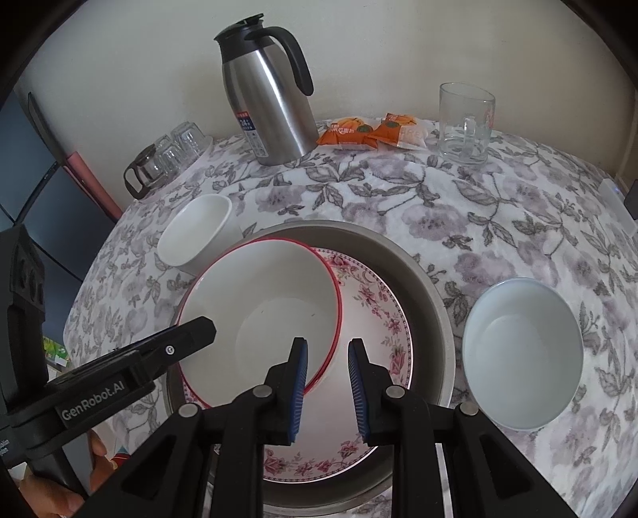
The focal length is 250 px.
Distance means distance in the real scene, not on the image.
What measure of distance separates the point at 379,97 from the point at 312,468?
1.937 feet

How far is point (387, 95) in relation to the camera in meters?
0.390

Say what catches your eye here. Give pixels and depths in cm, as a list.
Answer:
- floral plate (375, 319): 17.8 cm
- round metal basin (427, 287): 15.9 cm

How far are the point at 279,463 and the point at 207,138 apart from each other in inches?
28.55

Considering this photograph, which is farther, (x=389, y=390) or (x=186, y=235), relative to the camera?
(x=186, y=235)

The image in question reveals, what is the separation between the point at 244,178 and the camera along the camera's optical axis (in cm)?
40.4

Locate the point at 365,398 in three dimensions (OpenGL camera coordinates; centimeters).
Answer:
(1.5, -4.1, -7.8)

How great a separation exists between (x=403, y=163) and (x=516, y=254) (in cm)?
19.1

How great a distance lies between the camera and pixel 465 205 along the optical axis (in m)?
0.255

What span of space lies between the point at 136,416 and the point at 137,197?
0.562m

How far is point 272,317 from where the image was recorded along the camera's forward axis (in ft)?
0.580

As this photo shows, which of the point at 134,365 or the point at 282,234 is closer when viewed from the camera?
the point at 134,365

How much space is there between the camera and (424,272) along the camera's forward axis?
0.542 ft

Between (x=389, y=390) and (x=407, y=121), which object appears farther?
(x=407, y=121)

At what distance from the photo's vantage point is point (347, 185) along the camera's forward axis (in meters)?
0.312

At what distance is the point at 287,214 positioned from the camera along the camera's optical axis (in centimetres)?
32.0

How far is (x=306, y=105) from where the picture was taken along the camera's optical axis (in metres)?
0.337

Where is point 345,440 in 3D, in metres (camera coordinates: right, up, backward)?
(0.015, -0.107, -0.138)
